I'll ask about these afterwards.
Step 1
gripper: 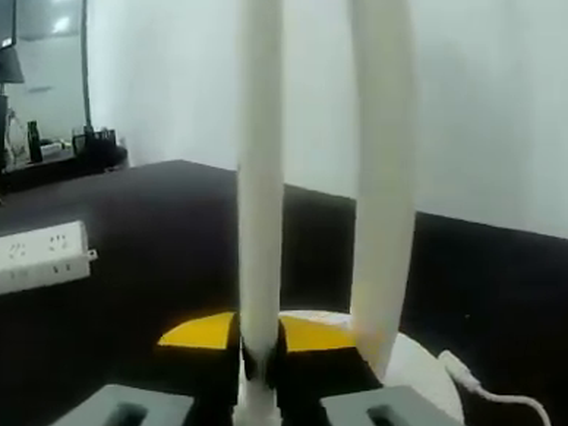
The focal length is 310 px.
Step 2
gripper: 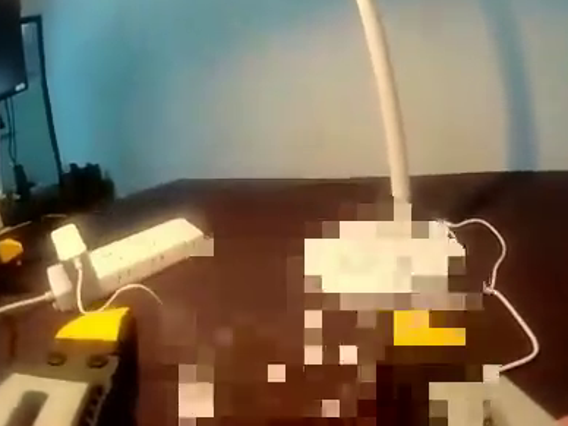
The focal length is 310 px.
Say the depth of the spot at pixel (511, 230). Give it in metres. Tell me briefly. 0.261 metres or so.
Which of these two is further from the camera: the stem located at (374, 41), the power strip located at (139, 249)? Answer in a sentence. That would be the power strip.
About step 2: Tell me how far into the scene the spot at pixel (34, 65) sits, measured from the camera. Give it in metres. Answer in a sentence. That's 1.844 metres.
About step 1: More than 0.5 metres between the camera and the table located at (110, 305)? No.
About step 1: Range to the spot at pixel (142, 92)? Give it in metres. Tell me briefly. About 1.014 metres from the camera.
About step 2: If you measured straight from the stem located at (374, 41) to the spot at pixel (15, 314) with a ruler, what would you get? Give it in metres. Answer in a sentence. My estimate is 0.478 metres.
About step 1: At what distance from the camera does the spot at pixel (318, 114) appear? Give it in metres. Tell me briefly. About 0.448 metres from the camera.
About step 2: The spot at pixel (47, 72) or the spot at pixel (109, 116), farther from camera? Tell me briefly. Farther: the spot at pixel (47, 72)
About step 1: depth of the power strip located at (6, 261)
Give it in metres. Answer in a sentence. The power strip located at (6, 261) sits about 0.193 metres away.
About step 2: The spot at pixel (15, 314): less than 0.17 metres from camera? No.
